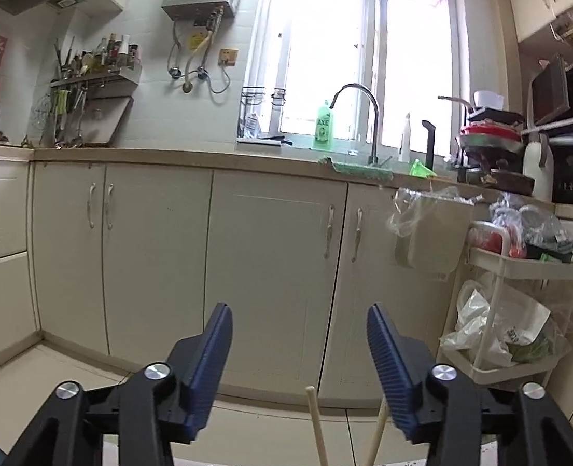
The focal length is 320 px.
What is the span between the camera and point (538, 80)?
105.4cm

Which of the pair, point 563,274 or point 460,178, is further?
point 460,178

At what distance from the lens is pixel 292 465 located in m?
0.71

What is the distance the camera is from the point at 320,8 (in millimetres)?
1433

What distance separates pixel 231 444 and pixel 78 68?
1802 millimetres

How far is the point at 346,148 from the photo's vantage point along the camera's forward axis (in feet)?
4.71

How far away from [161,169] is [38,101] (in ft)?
3.89

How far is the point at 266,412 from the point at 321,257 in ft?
1.83

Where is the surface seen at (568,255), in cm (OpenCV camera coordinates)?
(74.0, 6.3, 59.5)

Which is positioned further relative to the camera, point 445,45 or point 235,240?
point 445,45

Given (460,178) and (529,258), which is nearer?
(529,258)

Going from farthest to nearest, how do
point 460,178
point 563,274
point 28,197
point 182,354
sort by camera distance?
point 460,178
point 28,197
point 563,274
point 182,354

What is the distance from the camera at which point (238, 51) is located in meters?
1.35

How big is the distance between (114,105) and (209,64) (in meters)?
0.52

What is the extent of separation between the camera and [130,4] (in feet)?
4.34

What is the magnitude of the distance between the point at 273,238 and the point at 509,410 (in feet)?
2.71

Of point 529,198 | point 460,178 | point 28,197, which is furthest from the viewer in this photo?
point 460,178

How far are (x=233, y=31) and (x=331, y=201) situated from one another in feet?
3.59

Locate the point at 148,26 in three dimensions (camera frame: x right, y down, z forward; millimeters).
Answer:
(-751, -1100, 1335)

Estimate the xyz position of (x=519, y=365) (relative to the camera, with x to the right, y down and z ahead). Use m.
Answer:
(0.603, 0.350, 0.617)

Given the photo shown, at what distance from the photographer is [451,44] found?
1.37 m

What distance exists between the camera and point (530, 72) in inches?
46.69

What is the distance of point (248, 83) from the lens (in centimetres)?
139.9
